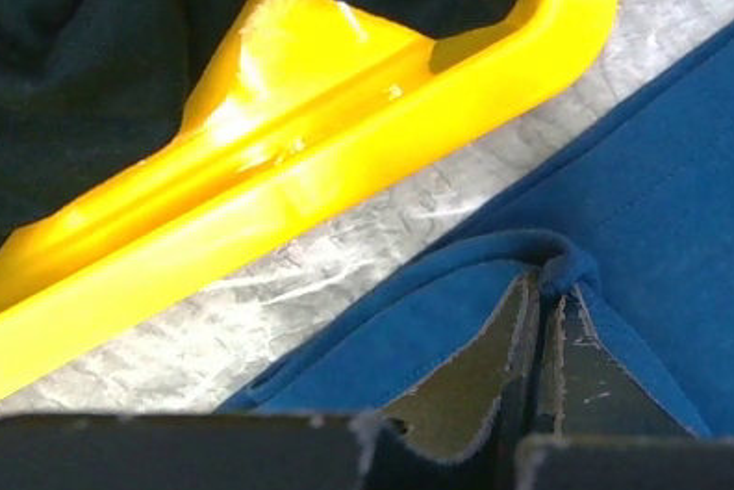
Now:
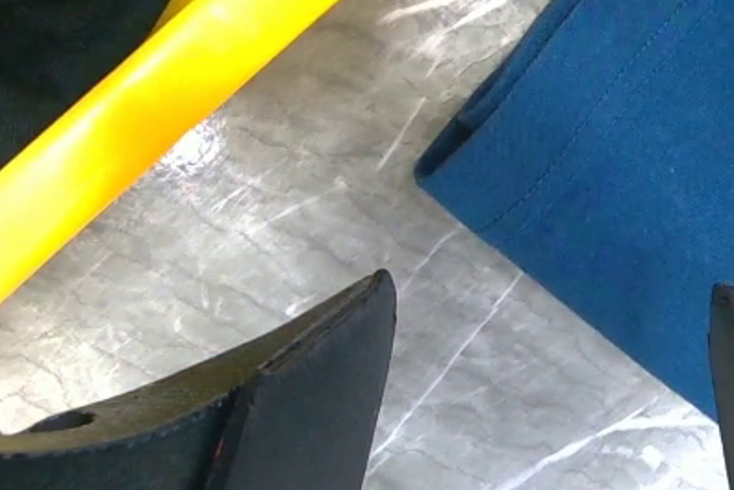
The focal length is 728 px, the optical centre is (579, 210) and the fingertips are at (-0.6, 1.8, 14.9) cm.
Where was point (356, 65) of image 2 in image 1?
[174, 321]
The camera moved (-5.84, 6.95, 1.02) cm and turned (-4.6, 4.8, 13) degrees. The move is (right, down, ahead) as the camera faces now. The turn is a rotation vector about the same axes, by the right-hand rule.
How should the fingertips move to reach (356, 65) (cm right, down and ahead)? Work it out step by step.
In image 1: (174, 321)
Lens distortion: small
Without the rotation = (174, 321) rotated by (4.6, -4.8, -13) degrees = (128, 364)
Shift in y = 364 − 65 = 299 px
Pixels from centre = 364 − 210 = 154 px
Depth = (focal length × move down − pixels from centre × move ahead) / shift = (728 × 6.95 − 154 × 1.02) / 299 = (5059.6 − 157.08) / 299 = 4902.52 / 299 = 16.4 cm
Right of the camera = (x − centre x) × depth / focal length = (356 − 579) × 16.4 / 728 = -5.0 cm
Down from the camera = (y − centre y) × depth / focal length = (65 − 210) × 16.4 / 728 = -3.3 cm
From the fingertips = (right, down, depth) − fingertips = (-5.0, -3.3, 16.4) − (-0.6, 1.8, 14.9) = (-4.4, -5.1, 1.5) cm
Between the fingers? no
